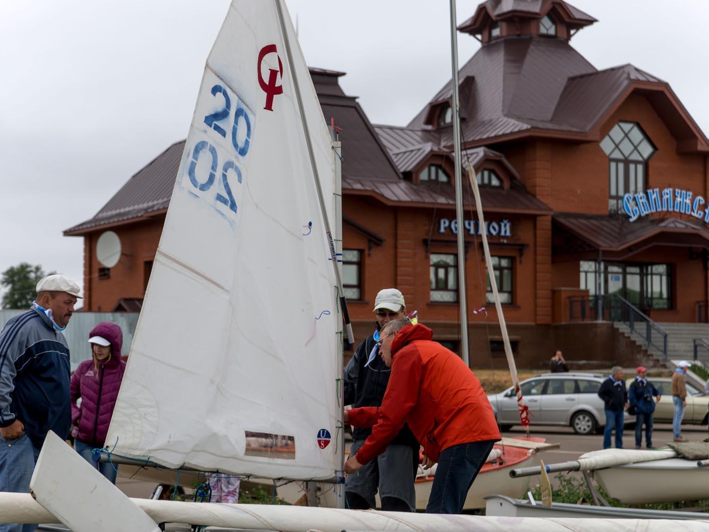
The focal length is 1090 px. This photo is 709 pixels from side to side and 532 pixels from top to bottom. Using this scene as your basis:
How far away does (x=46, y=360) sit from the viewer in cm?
687

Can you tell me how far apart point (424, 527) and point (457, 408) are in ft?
4.54

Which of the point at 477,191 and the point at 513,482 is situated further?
the point at 477,191

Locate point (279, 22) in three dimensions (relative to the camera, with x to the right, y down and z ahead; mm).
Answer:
(-419, -1360, 6060)

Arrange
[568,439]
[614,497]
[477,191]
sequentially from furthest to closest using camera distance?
[568,439]
[477,191]
[614,497]

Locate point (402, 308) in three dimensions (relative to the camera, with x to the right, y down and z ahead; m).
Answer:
(0.34, 0.30, 7.71)

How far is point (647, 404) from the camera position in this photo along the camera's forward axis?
835 inches

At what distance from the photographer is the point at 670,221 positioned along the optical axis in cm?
3859

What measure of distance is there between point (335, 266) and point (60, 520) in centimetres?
232

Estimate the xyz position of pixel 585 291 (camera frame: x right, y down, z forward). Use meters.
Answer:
(8.25, 0.89, 38.89)

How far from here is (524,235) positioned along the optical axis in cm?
3825

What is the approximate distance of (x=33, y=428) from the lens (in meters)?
6.81

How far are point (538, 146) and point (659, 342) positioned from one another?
8.00 meters

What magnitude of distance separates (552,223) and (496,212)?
3.21 metres

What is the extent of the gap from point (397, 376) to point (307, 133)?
1.60 meters

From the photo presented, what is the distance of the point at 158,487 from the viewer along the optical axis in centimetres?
642

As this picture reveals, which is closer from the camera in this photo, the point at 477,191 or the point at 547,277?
the point at 477,191

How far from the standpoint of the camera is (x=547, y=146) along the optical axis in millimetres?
38818

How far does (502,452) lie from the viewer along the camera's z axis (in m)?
11.2

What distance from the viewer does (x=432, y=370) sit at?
6.69 metres

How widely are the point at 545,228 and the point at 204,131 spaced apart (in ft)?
112

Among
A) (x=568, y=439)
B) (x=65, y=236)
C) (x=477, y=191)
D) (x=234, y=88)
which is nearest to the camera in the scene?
(x=234, y=88)

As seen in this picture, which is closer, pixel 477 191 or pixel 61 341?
pixel 61 341
